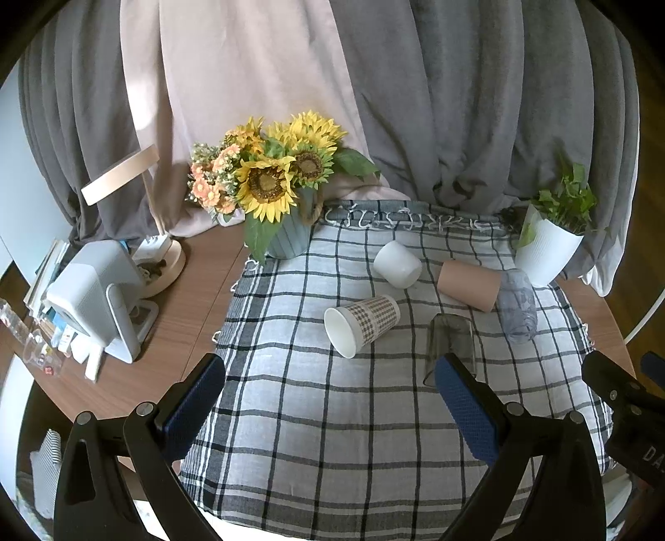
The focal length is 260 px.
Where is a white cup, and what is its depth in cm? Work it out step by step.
Position in the image: (395, 264)
Edge pixels: (380, 250), (415, 281)
Size in pixels = sqrt((415 - 380)^2 + (281 - 250)^2) = 47 px
True size ≈ 8.1 cm
Depth = focal length * true size / size in pixels = 260 * 8.1 / 47 = 44.8 cm
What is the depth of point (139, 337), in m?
0.374
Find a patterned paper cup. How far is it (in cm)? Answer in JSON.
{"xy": [354, 326], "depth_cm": 31.4}
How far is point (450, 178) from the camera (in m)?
0.486
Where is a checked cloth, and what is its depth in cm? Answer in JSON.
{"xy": [312, 442], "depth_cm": 27.1}
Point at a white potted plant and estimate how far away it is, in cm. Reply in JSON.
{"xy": [545, 256], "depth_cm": 36.5}
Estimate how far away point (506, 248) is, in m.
0.497
